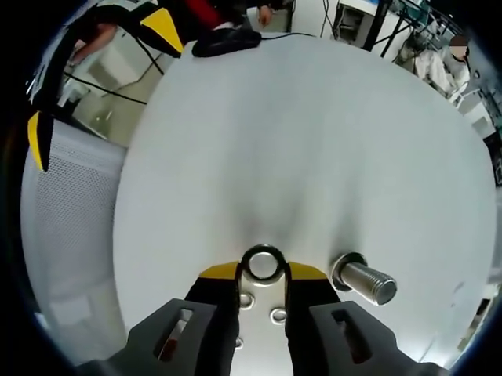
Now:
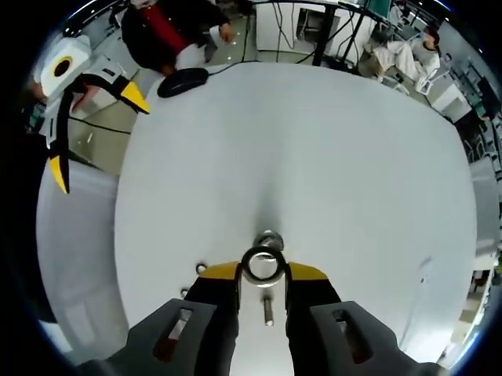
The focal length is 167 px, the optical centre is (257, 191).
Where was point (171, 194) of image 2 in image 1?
[199, 181]
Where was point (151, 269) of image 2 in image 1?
[160, 283]
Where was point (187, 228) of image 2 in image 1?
[221, 235]
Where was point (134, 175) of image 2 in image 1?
[146, 148]
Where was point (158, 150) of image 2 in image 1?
[184, 116]
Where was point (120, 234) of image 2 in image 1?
[119, 228]
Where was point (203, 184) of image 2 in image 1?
[254, 171]
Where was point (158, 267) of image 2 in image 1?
[170, 284]
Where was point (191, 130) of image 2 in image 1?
[237, 94]
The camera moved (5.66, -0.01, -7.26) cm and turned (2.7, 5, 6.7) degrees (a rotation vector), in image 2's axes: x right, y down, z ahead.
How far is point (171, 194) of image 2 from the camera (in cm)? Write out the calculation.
Same point in image 1: (199, 181)
Lens distortion: too large to triangulate
Depth ≈ 21.9 cm
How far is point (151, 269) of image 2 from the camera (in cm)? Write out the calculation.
Same point in image 1: (160, 283)
Lens distortion: too large to triangulate
Depth ≈ 19.4 cm
